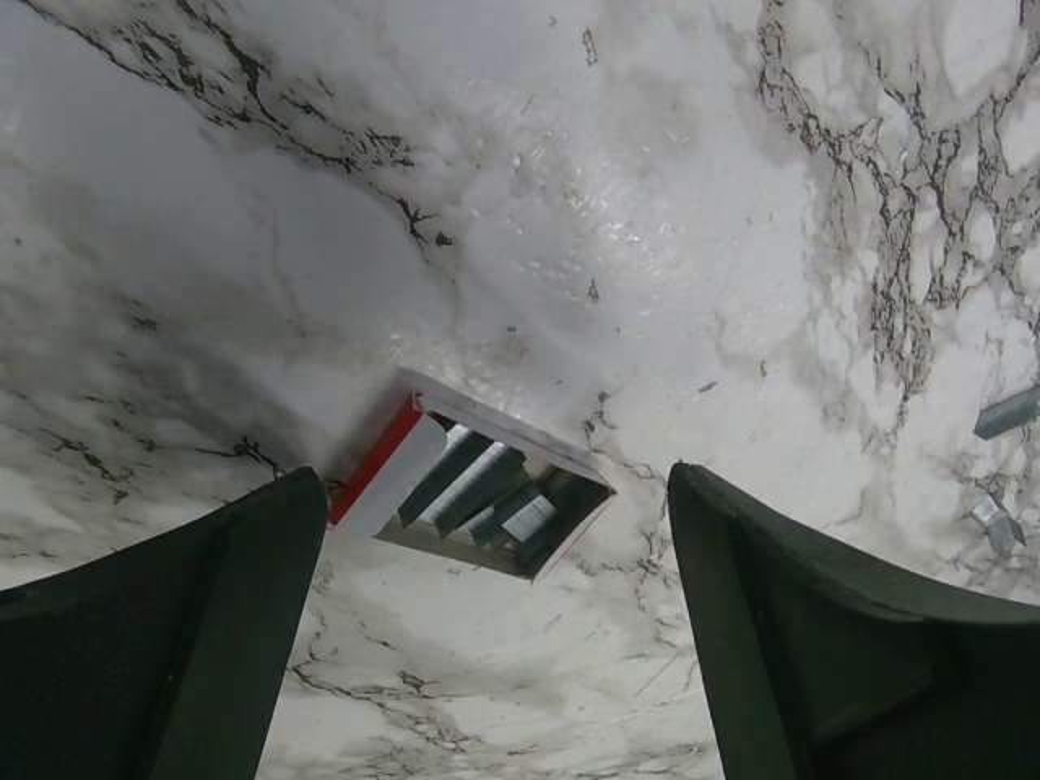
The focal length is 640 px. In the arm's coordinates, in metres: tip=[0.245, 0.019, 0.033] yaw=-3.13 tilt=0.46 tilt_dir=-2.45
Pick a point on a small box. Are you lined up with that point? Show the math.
Small box: at (460, 483)
Spot straight below the gripper: (468, 427)
Error right in the picture ≈ -0.003 m
Error up in the picture ≈ -0.018 m
Picture right, in the arm's axes = (cos(yaw), sin(yaw)) = (cos(-3.13), sin(-3.13)) = (-1.000, -0.012)
Picture up, in the arm's axes = (-sin(yaw), cos(yaw)) = (0.012, -1.000)
Move = error right · picture right + error up · picture up = -0.003 · (-1.000, -0.012) + (-0.018) · (0.012, -1.000) = (0.003, 0.018) m
Goal = tip + move = (0.245, 0.019) + (0.003, 0.018) = (0.248, 0.037) m
Distance to move = √(0.003² + 0.018²) = 0.018 m
Lined up (within 0.02 m)? 0.018 < 0.02, so yes
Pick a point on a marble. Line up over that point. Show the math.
Marble: at (723, 236)
Spot straight below the gripper: (468, 427)
Error right in the picture ≈ 0.070 m
Error up in the picture ≈ 0.043 m
Picture right, in the arm's axes = (cos(yaw), sin(yaw)) = (cos(-3.13), sin(-3.13)) = (-1.000, -0.012)
Picture up, in the arm's axes = (-sin(yaw), cos(yaw)) = (0.012, -1.000)
Move = error right · picture right + error up · picture up = 0.070 · (-1.000, -0.012) + 0.043 · (0.012, -1.000) = (-0.069, -0.044) m
Goal = tip + move = (0.245, 0.019) + (-0.069, -0.044) = (0.176, -0.025) m
Distance to move = √((-0.069)² + (-0.044)²) = 0.082 m
Lined up before moving (within 0.02 m)? 0.082 ≥ 0.02, so no
